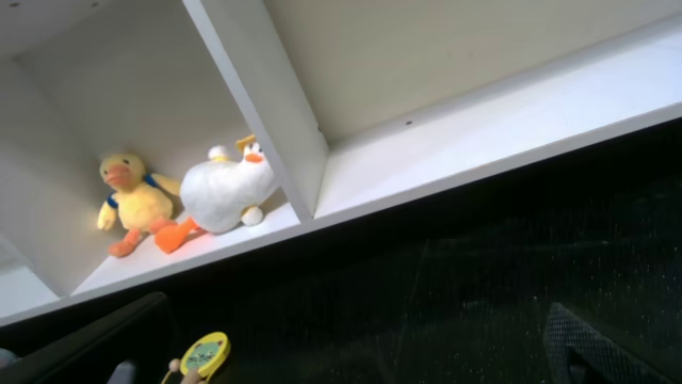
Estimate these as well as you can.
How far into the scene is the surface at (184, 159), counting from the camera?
18.6 inches
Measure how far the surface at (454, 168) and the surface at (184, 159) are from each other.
14.0 inches
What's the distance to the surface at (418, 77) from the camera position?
17.6 inches
